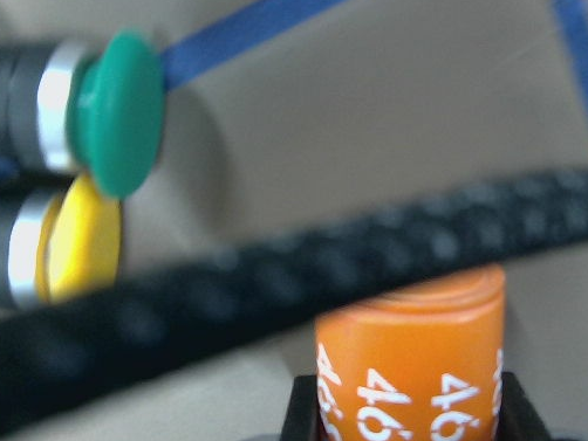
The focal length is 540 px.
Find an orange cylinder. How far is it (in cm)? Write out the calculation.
Position in the image: (410, 357)
Edge pixels: (318, 377), (499, 377)
Size in pixels = 499 - 318 = 181 px
Actual size ≈ 4.1 cm
Distance from the camera = focal length * actual size / size in pixels = 540 * 4.1 / 181 = 12.2 cm
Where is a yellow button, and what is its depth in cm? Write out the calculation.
Position in the image: (84, 238)
Edge pixels: (79, 293), (91, 180)
Size in pixels = sqrt((91 - 79)^2 + (293 - 180)^2) = 114 px
Actual size ≈ 2.7 cm
Distance from the camera = focal length * actual size / size in pixels = 540 * 2.7 / 114 = 12.8 cm
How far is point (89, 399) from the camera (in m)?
0.128
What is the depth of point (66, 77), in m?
0.118
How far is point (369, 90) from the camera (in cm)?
15.7
